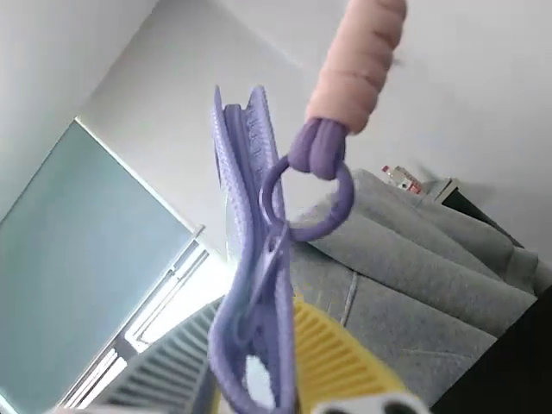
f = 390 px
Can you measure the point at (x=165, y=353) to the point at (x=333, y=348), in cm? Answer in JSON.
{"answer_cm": 3.9}
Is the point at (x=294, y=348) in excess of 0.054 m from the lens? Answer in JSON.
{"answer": true}
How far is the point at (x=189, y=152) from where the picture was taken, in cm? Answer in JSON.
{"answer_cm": 159.3}
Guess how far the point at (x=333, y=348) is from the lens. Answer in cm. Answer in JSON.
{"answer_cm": 9.5}
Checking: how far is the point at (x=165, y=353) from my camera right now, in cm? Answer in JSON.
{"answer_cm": 8.5}
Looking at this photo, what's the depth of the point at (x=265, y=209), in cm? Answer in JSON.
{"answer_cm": 12.5}
